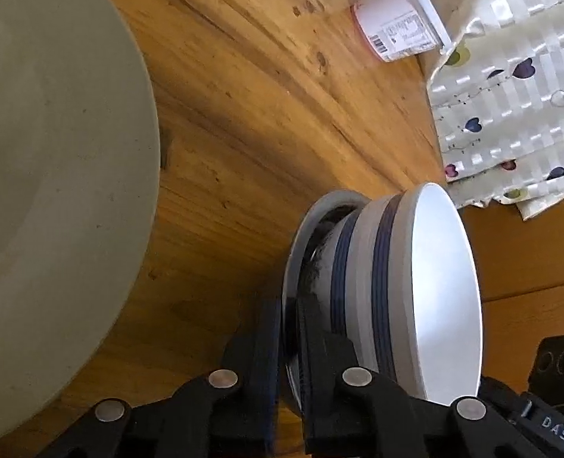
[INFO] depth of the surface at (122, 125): 0.095 metres
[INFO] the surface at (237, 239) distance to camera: 0.165 metres
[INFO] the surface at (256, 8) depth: 0.220 metres
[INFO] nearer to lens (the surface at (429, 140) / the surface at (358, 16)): The surface at (358, 16)
